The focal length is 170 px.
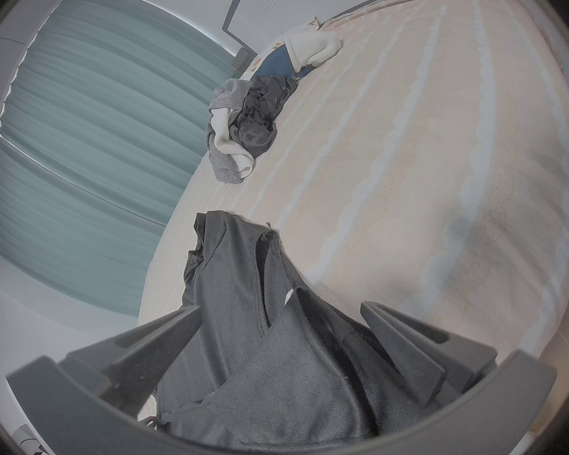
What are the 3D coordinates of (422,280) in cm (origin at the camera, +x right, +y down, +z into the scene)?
(8.2, 3.2, 8.4)

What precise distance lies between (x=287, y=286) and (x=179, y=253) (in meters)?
0.501

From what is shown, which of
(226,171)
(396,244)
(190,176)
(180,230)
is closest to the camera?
(396,244)

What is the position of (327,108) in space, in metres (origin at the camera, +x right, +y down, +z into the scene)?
(0.067, -0.179, 0.223)

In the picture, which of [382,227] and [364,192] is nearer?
[382,227]

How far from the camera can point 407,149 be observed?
0.117 metres

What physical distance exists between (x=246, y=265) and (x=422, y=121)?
241mm

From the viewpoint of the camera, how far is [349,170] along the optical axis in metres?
0.156

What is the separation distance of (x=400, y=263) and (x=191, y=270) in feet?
1.124

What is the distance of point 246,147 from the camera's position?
0.315 metres

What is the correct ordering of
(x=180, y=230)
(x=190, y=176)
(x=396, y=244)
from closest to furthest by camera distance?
(x=396, y=244), (x=180, y=230), (x=190, y=176)

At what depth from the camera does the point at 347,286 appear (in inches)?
4.63

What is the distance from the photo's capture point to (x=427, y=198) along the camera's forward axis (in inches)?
3.80

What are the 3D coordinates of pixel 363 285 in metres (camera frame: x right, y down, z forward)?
(0.055, 0.040, 0.110)

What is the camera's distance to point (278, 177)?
24.1cm

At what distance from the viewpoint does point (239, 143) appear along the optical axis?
323mm

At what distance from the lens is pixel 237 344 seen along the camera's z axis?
0.166 m

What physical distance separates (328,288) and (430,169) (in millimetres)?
118

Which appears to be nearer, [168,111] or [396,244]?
[396,244]

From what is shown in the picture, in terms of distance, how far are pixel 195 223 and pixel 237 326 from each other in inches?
10.63

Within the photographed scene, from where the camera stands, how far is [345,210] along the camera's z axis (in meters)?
0.144

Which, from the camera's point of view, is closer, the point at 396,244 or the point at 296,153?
the point at 396,244

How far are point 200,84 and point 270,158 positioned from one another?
1.540 m
